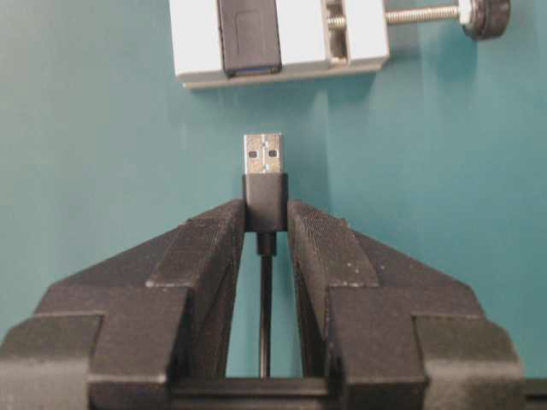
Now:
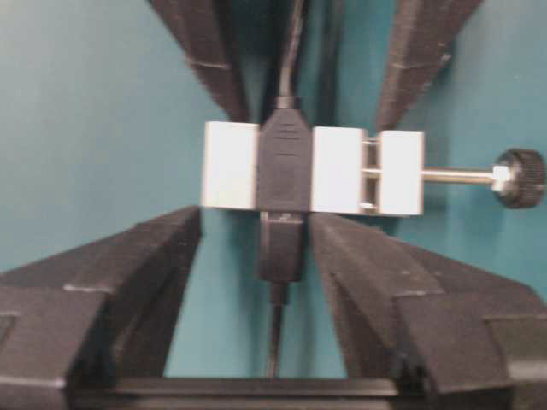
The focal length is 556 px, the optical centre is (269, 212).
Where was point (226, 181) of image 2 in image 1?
[193, 47]
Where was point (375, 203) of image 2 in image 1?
[346, 56]
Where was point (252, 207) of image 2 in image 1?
[222, 69]
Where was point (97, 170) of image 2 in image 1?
[73, 65]
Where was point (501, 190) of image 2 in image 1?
[468, 21]
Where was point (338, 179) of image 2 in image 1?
[303, 30]
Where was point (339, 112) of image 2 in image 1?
out of view
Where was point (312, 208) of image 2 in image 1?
[280, 62]
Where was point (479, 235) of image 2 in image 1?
[456, 82]
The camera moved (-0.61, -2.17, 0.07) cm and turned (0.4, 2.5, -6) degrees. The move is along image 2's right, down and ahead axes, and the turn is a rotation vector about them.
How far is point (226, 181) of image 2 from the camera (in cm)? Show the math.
Same point in image 1: (193, 47)
Lens distortion: small
Corrected for the turn = (193, 47) rotated by (-0.4, -2.5, 6) degrees = (186, 42)
Parallax in y = 42 - 181 = -139 px
Pixels from centre = 42 - 212 = -170 px
Depth = (focal length × move down - pixels from centre × move ahead) / parallax = (556 × (-2.17) - (-170) × 0.07) / (-139) = (-1206.52 - (-11.9)) / (-139) = -1194.62 / (-139) = 8.6 cm
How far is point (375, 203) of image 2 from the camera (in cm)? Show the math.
Same point in image 1: (346, 56)
Lens distortion: small
Corrected for the turn = (346, 56) rotated by (-0.4, -2.5, 6) degrees = (337, 69)
Parallax in y = 69 - 203 = -134 px
Pixels from centre = 69 - 212 = -143 px
Depth = (focal length × move down - pixels from centre × move ahead) / parallax = (556 × (-2.17) - (-143) × 0.07) / (-134) = (-1206.52 - (-10.01)) / (-134) = -1196.51 / (-134) = 8.9 cm
